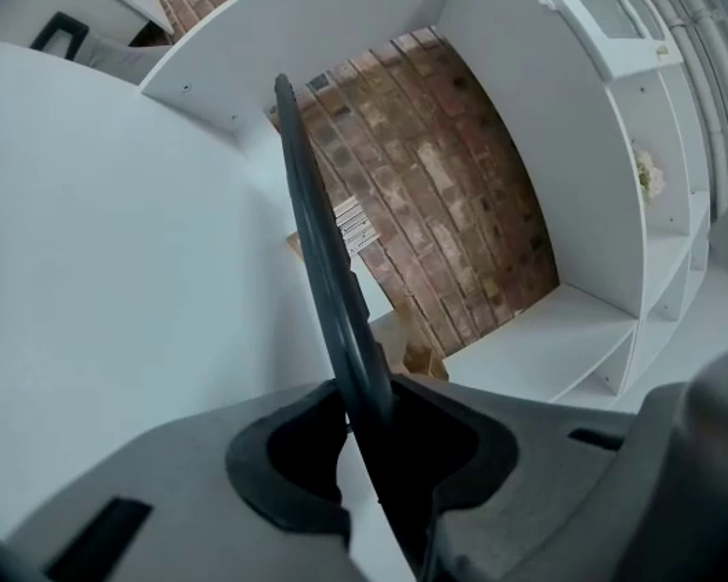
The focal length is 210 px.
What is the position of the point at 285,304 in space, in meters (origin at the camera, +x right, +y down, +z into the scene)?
(-0.104, 0.019, 0.267)

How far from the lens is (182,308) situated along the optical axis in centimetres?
13.7

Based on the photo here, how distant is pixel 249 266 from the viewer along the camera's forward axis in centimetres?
23.6

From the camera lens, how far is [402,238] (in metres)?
0.476

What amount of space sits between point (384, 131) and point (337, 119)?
110 mm

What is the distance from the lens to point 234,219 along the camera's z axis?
243 millimetres

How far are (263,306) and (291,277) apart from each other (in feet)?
0.288

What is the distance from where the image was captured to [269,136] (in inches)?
12.71

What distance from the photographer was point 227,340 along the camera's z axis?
0.166m

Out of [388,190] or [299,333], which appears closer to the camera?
[299,333]

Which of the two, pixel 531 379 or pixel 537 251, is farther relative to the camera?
pixel 537 251

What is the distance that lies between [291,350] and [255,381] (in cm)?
6.6

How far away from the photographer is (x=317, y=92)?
0.353m

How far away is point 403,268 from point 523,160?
38.0 cm

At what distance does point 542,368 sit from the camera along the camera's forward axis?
317 mm

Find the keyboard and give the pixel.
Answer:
[319, 256]

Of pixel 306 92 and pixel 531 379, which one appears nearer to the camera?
pixel 531 379

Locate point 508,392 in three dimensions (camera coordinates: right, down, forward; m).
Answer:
(0.270, 0.196, 0.328)
